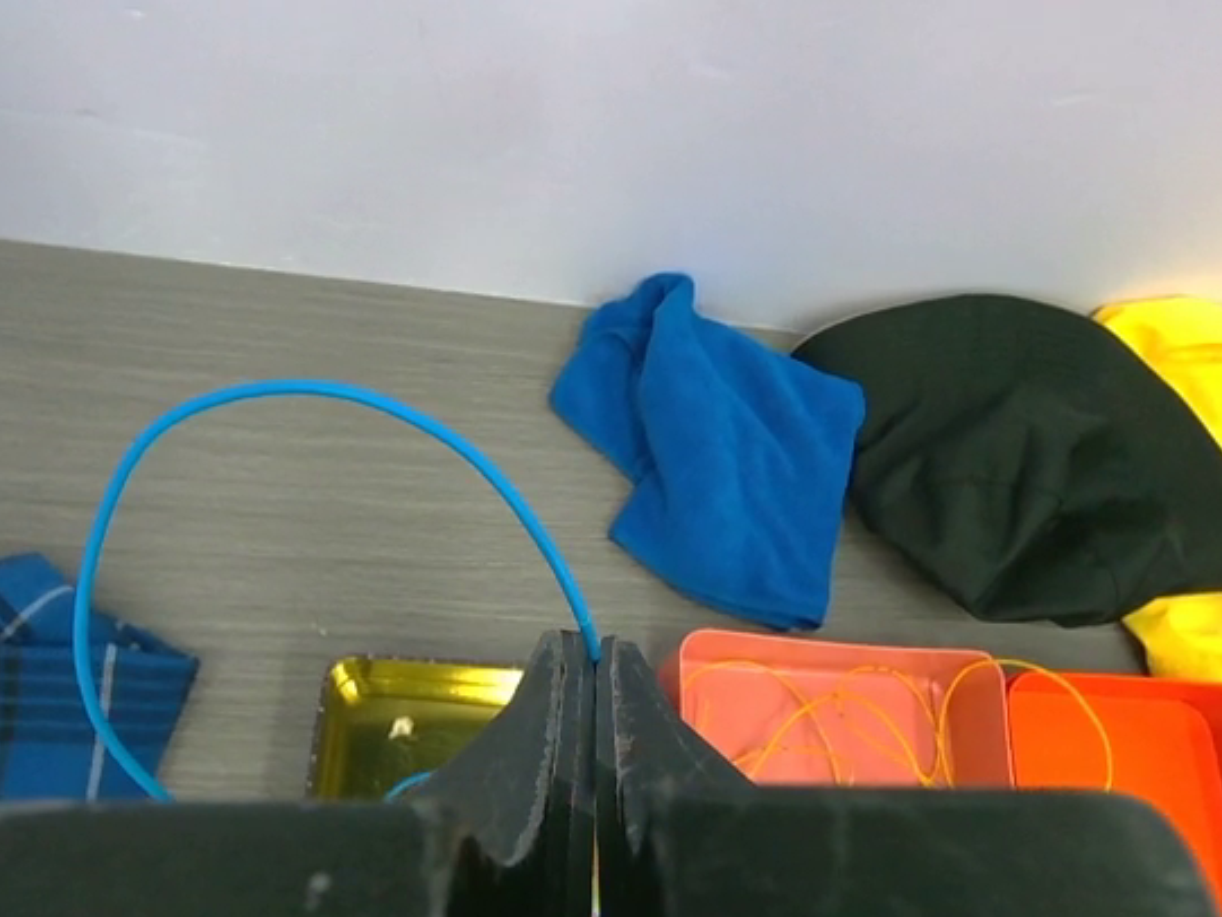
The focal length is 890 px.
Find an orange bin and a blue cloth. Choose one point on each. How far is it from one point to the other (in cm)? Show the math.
Orange bin: at (1200, 750), depth ≈ 55.0 cm
Blue cloth: at (732, 439), depth ≈ 50.8 cm
Offset across the image ≈ 35.5 cm
Depth offset = 55.0 − 50.8 = 4.2 cm
Total distance = √(offset across the image² + depth offset²) = √(35.5² + 4.2²) = 35.7 cm
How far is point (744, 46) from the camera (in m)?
0.40
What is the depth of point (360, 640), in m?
0.48
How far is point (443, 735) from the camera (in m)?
0.47
